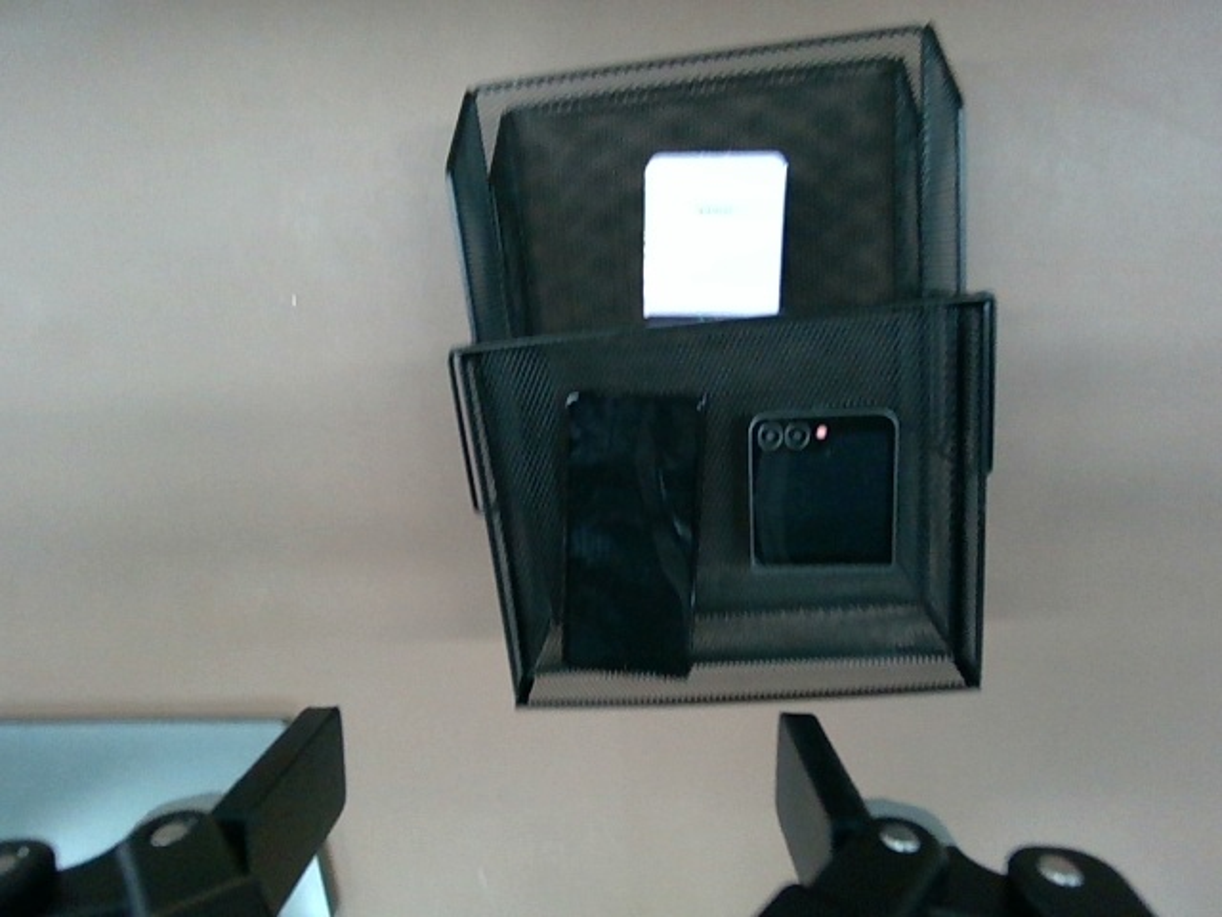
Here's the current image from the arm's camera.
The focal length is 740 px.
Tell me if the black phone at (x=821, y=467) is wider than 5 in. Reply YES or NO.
NO
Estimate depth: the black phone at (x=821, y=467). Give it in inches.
14.4
